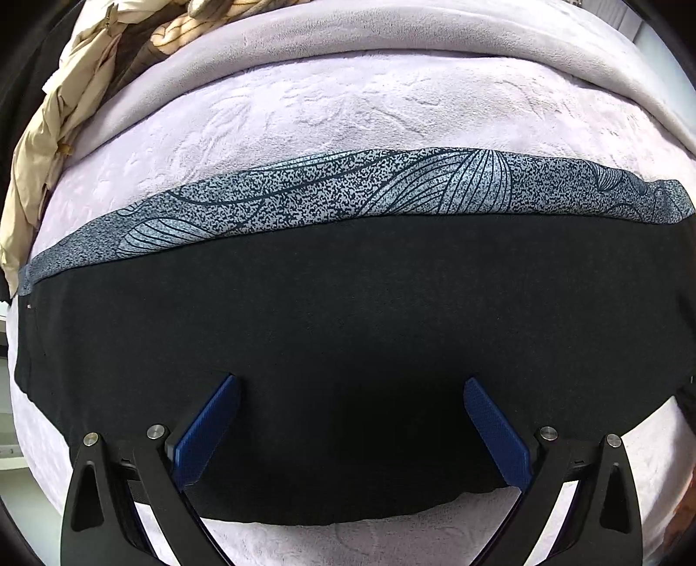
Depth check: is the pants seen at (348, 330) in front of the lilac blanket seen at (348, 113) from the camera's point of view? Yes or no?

Yes.

